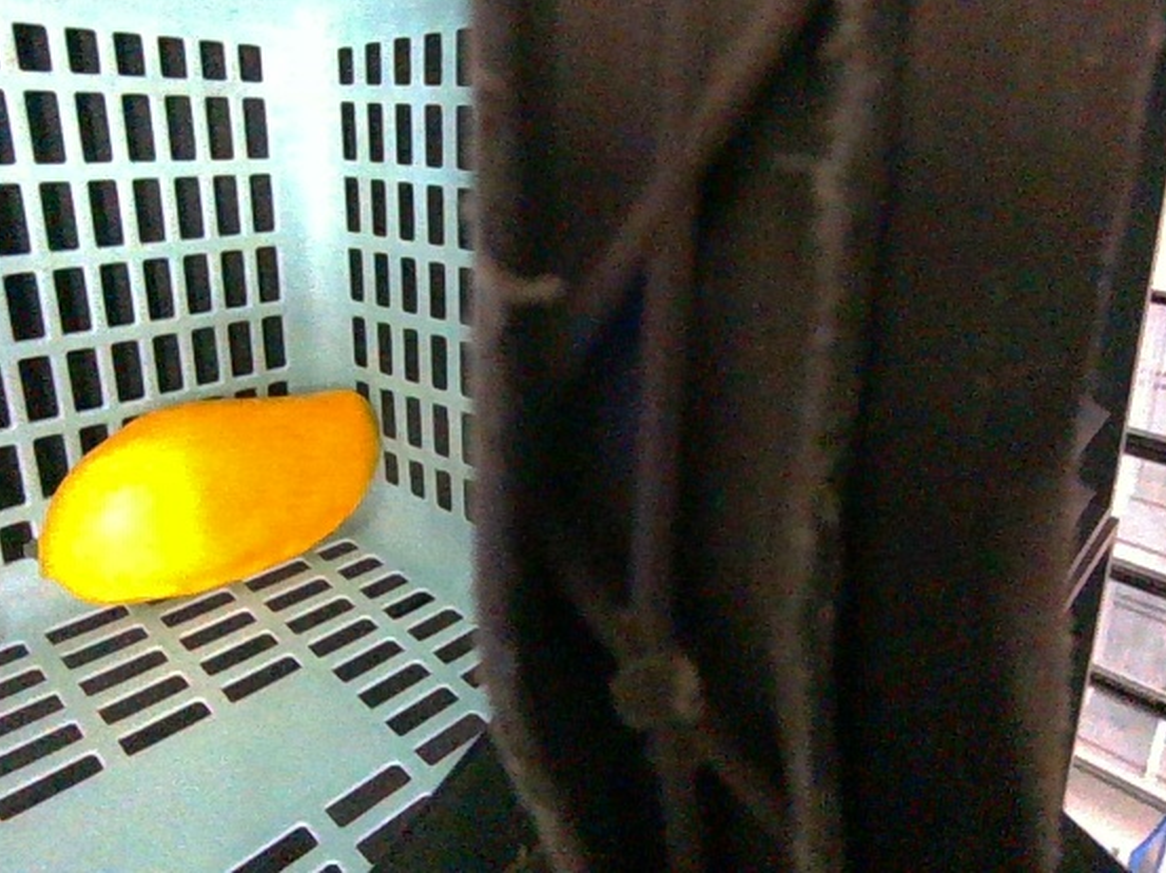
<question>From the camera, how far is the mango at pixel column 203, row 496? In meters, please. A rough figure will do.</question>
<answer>0.28 meters</answer>
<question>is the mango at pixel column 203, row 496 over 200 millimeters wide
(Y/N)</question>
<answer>N</answer>
